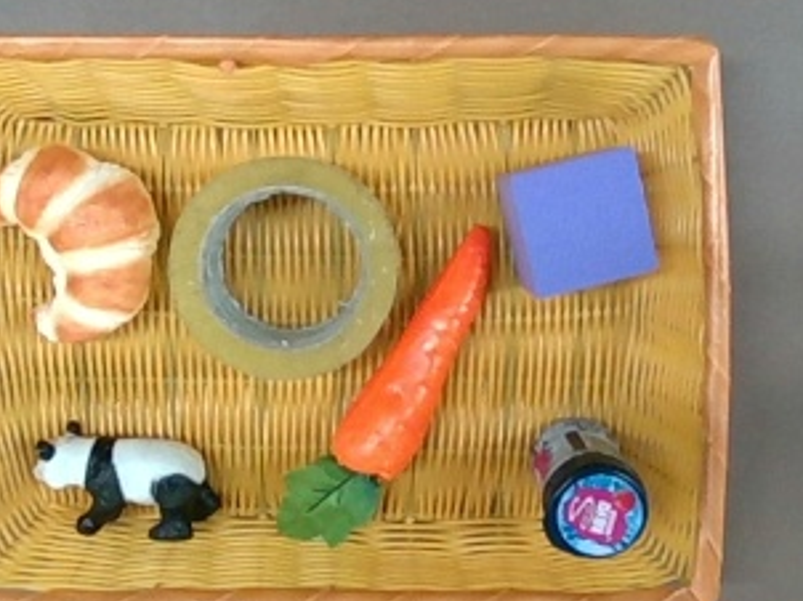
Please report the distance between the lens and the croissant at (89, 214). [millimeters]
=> 498 mm
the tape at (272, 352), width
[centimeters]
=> 11.1 cm
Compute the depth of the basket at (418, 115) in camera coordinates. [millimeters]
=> 533 mm
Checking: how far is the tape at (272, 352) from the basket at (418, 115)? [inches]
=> 5.6 in
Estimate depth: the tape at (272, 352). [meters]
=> 0.509 m
